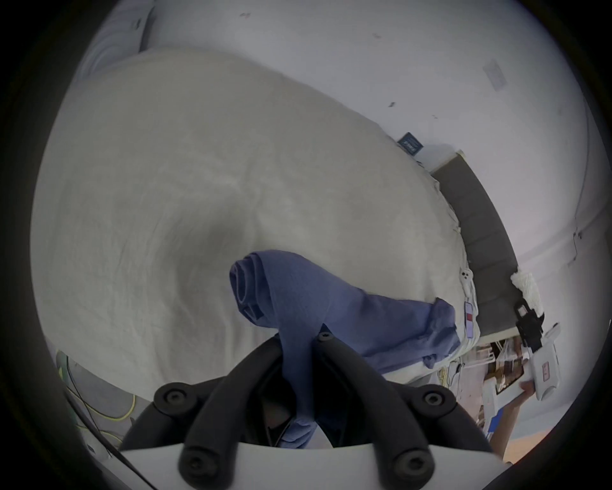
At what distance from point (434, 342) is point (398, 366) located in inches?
5.39

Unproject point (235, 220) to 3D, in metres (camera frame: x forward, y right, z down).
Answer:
(0.237, -0.098, -0.035)

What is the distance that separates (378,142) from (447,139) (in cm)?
72.6

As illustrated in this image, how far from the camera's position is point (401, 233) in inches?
17.93

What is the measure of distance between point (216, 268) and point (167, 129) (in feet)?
0.944

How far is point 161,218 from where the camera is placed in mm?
183

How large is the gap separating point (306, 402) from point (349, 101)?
1.197 metres

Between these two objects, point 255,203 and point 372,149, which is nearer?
point 255,203

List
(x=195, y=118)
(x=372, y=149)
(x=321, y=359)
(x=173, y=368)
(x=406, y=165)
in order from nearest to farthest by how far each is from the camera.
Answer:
(x=321, y=359), (x=173, y=368), (x=195, y=118), (x=372, y=149), (x=406, y=165)

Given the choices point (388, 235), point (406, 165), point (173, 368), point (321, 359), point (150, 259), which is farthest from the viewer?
point (406, 165)

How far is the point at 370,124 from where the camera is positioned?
81.2 centimetres

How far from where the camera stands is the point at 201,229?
0.681ft

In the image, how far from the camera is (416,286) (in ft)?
1.341

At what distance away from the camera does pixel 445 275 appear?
1.742 ft

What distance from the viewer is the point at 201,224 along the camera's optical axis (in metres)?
0.209

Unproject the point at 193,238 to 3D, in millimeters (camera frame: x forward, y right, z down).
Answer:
(198, -142, -8)

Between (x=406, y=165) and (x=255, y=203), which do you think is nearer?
(x=255, y=203)

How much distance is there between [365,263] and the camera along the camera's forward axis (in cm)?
33.8

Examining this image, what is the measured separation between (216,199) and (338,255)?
0.705 feet

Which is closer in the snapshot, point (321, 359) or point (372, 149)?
point (321, 359)

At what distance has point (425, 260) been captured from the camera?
0.482 metres

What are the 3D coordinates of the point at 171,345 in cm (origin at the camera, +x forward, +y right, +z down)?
(14.2, -14.9, 10.9)

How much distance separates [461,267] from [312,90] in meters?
1.109
